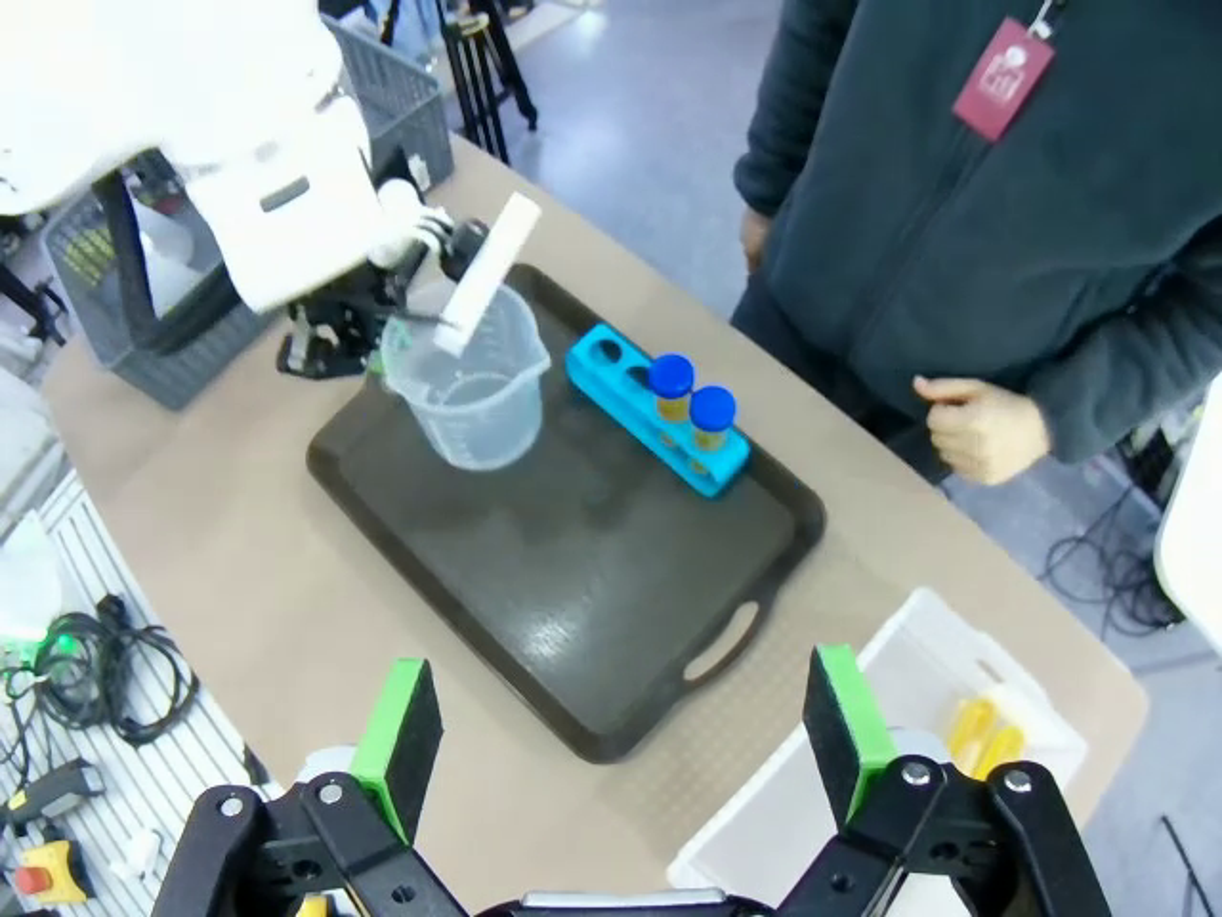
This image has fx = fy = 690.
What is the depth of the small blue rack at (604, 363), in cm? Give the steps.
Physical span ≈ 17.1 cm
Edge pixels: (578, 341), (734, 474)
Span in the image = sqrt((734 - 578)^2 + (474 - 341)^2) = 205 px
Distance = focal length * physical span / span in the image = 690 * 17.1 / 205 = 57.6 cm
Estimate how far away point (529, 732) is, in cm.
53.5
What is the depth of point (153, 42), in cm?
15.8
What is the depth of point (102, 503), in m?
0.61
